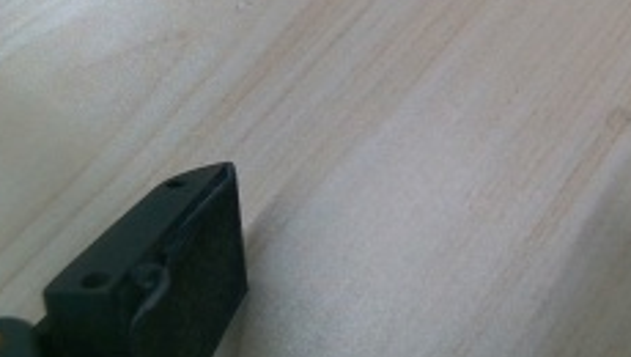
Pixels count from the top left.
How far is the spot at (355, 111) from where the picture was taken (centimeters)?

About 12 centimeters

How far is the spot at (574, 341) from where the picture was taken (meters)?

About 0.10 meters

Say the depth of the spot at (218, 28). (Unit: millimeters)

About 136 millimeters

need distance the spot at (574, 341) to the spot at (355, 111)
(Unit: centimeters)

About 6 centimeters

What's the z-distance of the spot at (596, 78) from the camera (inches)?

About 5 inches

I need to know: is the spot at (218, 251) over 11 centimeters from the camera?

Nope

